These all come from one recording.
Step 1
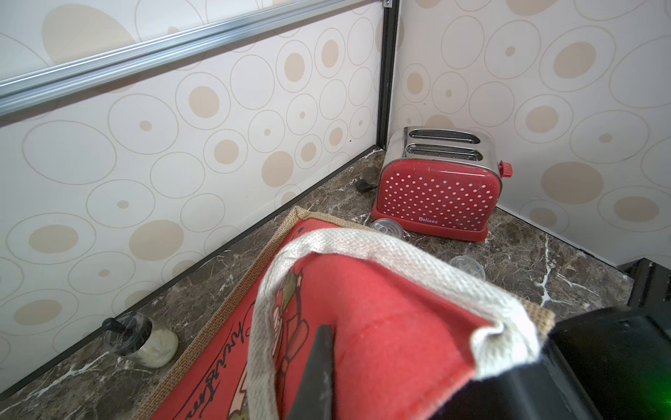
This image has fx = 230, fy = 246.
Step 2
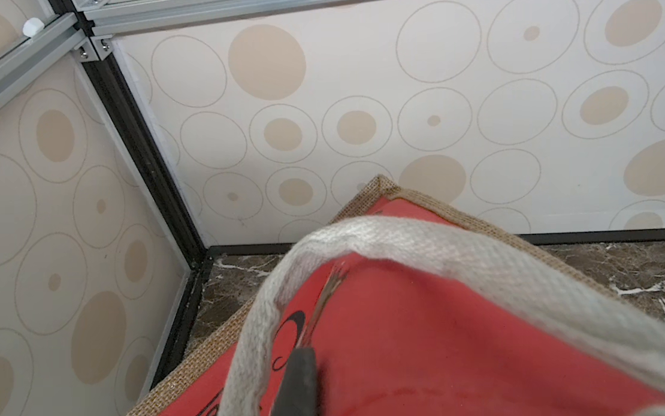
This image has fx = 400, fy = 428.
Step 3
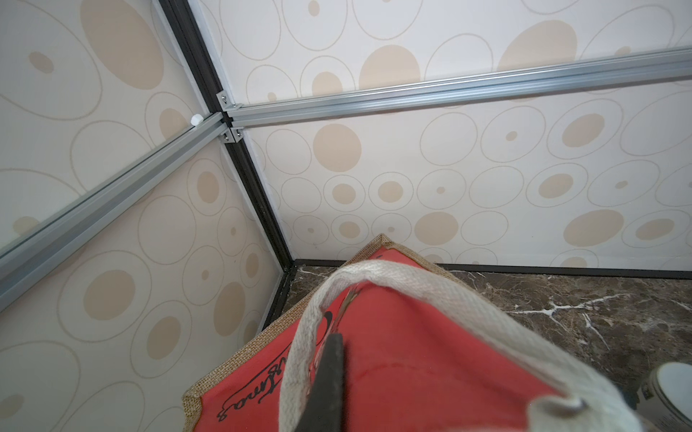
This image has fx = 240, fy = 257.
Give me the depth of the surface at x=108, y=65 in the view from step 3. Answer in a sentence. The surface at x=108, y=65 in the view from step 3 appears at a camera distance of 30.8 cm.
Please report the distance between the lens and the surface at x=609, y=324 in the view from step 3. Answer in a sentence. The z-distance from the camera to the surface at x=609, y=324 in the view from step 3 is 48.8 cm.
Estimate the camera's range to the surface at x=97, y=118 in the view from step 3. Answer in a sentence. The camera sees the surface at x=97, y=118 in the view from step 3 at a depth of 29.4 cm.
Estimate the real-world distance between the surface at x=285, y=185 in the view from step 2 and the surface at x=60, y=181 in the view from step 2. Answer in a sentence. distance from the surface at x=285, y=185 in the view from step 2 to the surface at x=60, y=181 in the view from step 2 is roughly 31.8 cm
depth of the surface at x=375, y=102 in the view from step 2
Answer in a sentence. The surface at x=375, y=102 in the view from step 2 is at a depth of 55.7 cm.
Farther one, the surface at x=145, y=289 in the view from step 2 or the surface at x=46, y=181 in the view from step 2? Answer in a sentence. Comparing how far the surface at x=145, y=289 in the view from step 2 and the surface at x=46, y=181 in the view from step 2 are from the camera, the farther is the surface at x=145, y=289 in the view from step 2.
